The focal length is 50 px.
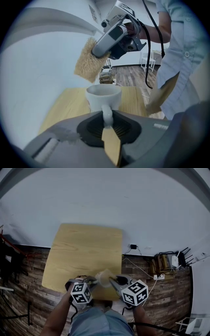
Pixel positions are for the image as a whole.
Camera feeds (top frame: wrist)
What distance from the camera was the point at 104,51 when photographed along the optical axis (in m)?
0.080

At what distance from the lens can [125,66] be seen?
188.4 centimetres

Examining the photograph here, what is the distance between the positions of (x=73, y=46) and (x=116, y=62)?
167.5 cm

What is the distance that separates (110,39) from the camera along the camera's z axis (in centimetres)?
7.0

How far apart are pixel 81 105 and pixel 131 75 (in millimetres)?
1453

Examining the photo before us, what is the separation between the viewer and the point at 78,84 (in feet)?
2.021

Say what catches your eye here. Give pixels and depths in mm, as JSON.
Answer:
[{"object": "white cup", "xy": [103, 96], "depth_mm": 106}]

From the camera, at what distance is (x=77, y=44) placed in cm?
53.8

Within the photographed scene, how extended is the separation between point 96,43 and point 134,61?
2.133 meters

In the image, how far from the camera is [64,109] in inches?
8.71

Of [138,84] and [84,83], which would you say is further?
[138,84]

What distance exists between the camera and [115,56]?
0.128m

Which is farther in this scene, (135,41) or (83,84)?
(83,84)

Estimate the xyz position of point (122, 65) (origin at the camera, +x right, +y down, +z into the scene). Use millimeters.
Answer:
(683, -746, 1901)

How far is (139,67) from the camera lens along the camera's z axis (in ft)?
5.193

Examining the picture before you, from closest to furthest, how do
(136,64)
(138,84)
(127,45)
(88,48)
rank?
1. (88,48)
2. (127,45)
3. (138,84)
4. (136,64)

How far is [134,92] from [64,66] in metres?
0.640

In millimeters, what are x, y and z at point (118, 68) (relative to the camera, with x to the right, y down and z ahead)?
(494, -579, 1840)
